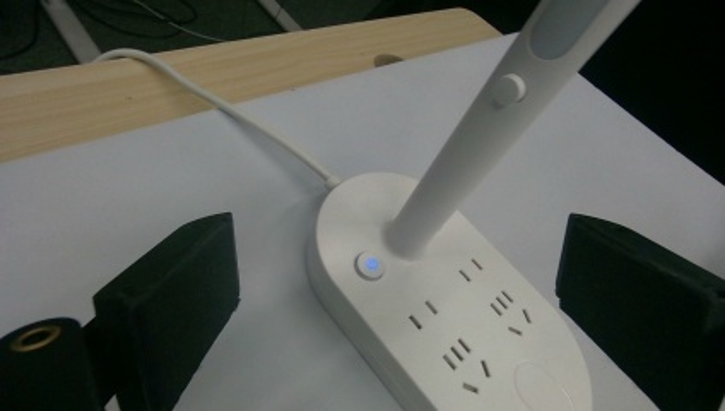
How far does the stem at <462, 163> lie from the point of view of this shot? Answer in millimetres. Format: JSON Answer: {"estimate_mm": 147}
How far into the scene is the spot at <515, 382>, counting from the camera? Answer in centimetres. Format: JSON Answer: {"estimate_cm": 18.1}
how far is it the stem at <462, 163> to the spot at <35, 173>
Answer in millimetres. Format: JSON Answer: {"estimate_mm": 223}
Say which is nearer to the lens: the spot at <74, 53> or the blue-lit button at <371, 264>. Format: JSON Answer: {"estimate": "blue-lit button at <371, 264>"}
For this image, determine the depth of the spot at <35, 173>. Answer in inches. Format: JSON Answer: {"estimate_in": 7.9}
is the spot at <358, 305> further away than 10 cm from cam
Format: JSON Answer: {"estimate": true}
